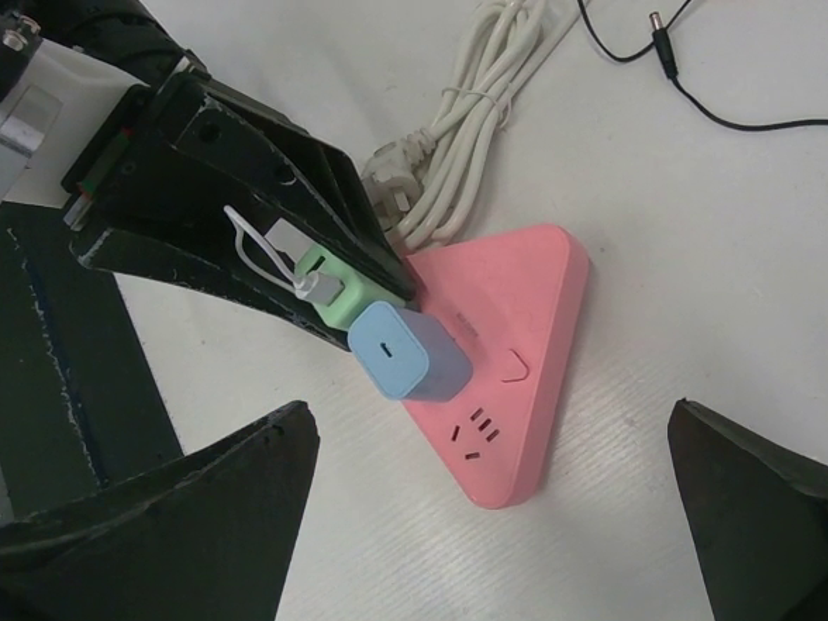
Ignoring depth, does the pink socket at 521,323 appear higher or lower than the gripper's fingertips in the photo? higher
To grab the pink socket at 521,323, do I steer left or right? right
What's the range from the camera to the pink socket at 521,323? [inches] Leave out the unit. 11.1
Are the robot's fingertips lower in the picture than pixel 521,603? no
